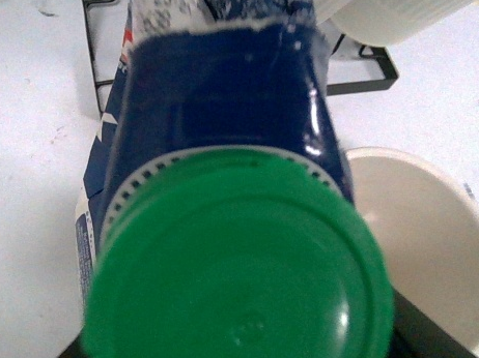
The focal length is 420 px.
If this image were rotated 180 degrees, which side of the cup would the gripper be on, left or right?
Right
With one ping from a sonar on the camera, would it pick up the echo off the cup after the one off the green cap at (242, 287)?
Yes
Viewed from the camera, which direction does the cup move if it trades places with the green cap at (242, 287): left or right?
Left
